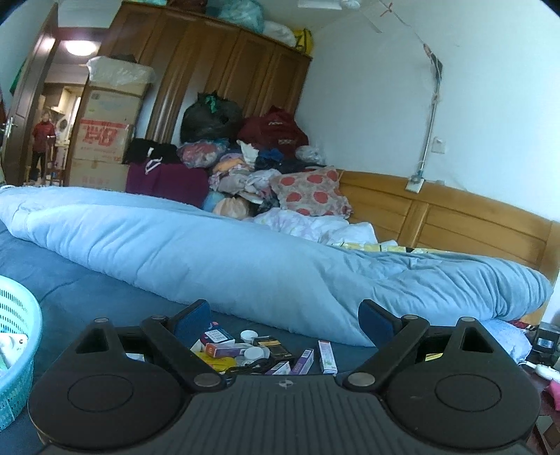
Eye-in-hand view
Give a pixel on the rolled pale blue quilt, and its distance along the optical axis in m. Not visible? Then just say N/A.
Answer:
[228, 259], 0.65 metres
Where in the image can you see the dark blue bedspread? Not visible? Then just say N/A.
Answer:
[105, 301]
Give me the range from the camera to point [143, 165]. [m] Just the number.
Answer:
1.46
